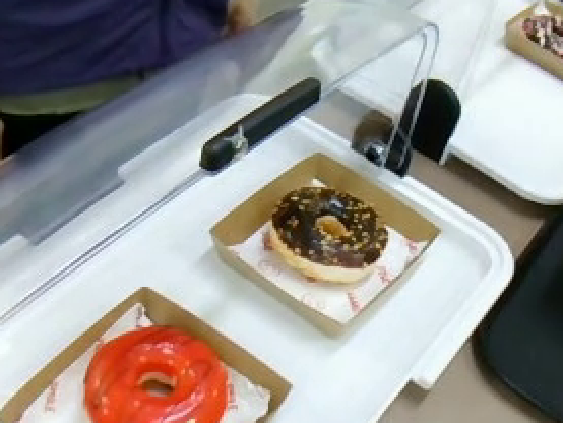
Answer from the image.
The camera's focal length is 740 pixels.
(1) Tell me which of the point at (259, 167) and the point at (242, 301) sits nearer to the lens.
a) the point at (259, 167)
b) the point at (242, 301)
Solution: b
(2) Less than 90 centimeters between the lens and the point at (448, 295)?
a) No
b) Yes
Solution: b
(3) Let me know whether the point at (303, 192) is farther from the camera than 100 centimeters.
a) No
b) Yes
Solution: a
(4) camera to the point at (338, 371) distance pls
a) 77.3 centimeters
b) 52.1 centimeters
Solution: b
